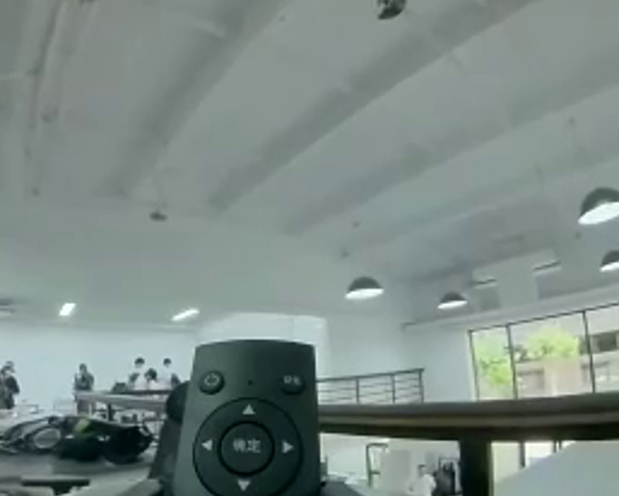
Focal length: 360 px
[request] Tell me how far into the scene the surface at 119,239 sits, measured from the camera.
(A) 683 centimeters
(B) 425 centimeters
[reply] B
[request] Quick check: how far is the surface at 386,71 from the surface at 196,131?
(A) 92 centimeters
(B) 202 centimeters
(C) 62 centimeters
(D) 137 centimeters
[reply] B
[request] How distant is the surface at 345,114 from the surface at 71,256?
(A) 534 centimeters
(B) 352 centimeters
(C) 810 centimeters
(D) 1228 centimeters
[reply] B
